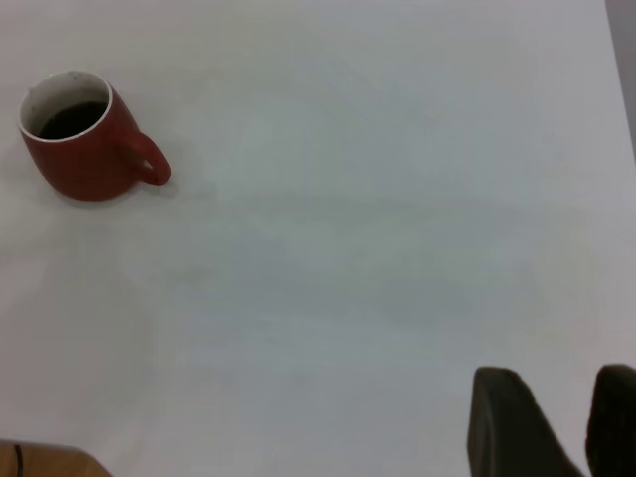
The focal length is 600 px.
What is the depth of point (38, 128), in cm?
54.5
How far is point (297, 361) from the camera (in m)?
0.49
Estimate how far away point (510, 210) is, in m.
0.56
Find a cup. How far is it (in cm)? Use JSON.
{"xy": [93, 164], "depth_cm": 53.0}
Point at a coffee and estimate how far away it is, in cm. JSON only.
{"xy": [74, 119], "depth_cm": 56.3}
